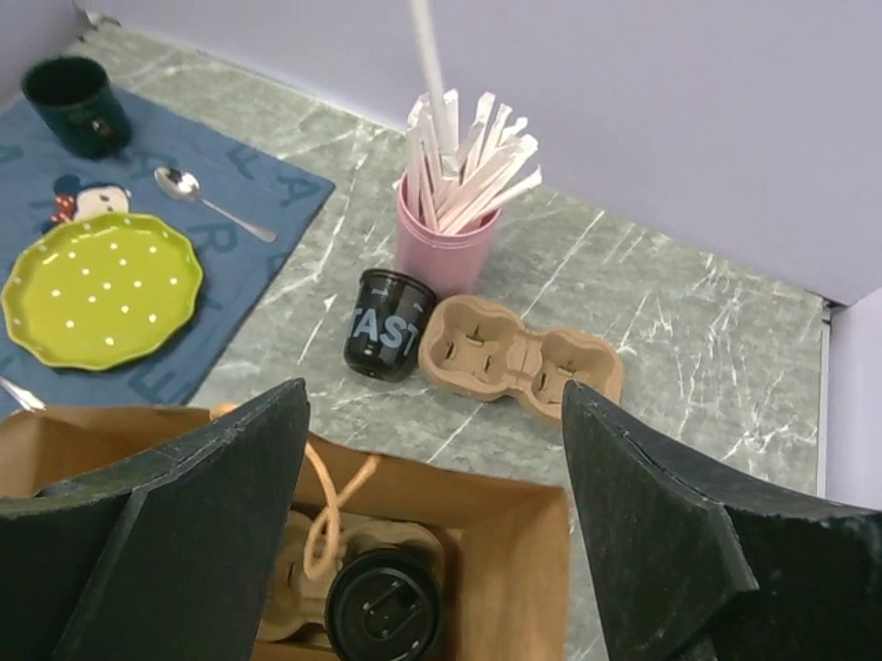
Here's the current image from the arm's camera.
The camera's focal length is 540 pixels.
<question>Suppose the camera were aimed squarely at the spare cardboard carrier. Which way, left or right, should it pan to center the black lidded coffee cup?</question>
<answer>Left.</answer>
<question>If the spare cardboard carrier had been mistakenly moved to exactly where the black lidded coffee cup is, which way would it need to go back in the image, left or right?</question>
<answer>Right.</answer>
<question>Which vertical line of a 3x3 composition grid lies farther from the dark mug: right or left?</question>
<answer>Right.</answer>
<question>A robot must reject the incorrect claim about distance to the camera. Which does it reject: the dark mug is nearer or the black lidded coffee cup is nearer?</question>
<answer>The dark mug is nearer.</answer>
<question>If you read the image row by row starting at the bottom edge, which of the spare cardboard carrier or the black lidded coffee cup comes up first?</question>
<answer>The black lidded coffee cup.</answer>
<question>Using top-left origin pixel coordinates, which of the spare cardboard carrier or the dark mug has the maximum vertical coordinate?</question>
<answer>The spare cardboard carrier.</answer>
